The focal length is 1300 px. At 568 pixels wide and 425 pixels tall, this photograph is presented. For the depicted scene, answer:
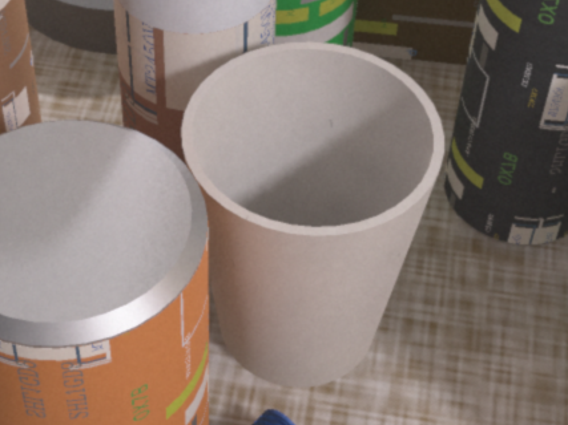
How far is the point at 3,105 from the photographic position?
1.346 ft

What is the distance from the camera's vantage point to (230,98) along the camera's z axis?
39.3 cm

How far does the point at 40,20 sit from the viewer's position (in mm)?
523

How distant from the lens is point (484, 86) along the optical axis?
16.56 inches

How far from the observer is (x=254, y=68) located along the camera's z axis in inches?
15.45

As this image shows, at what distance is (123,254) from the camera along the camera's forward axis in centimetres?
32.2

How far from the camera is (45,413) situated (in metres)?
0.33

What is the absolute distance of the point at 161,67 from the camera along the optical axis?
406mm
